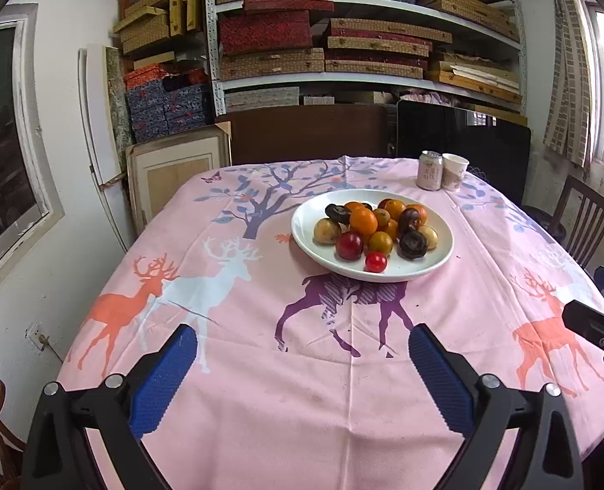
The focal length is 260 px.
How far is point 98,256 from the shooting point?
1.07 m

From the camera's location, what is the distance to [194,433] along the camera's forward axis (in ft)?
0.55

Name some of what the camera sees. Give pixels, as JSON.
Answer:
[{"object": "plate", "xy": [390, 272]}]

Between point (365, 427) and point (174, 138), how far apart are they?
4.838ft

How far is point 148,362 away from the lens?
0.239 ft

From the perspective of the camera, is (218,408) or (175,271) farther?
(175,271)

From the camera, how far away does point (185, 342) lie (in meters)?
0.10

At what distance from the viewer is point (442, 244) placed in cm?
35.7

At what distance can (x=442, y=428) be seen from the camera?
159 mm

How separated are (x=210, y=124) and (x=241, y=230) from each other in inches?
44.47

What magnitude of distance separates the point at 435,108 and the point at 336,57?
1.844 ft

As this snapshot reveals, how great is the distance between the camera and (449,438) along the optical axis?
0.486 feet

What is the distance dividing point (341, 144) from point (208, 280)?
3.747 feet

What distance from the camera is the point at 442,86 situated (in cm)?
110.3

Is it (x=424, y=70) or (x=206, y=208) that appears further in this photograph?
(x=424, y=70)

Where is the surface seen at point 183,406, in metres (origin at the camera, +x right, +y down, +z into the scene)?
(-0.111, 0.150, 0.190)

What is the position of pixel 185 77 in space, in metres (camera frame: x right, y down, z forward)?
(-0.702, -1.025, 1.222)

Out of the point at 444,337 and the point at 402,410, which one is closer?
the point at 402,410
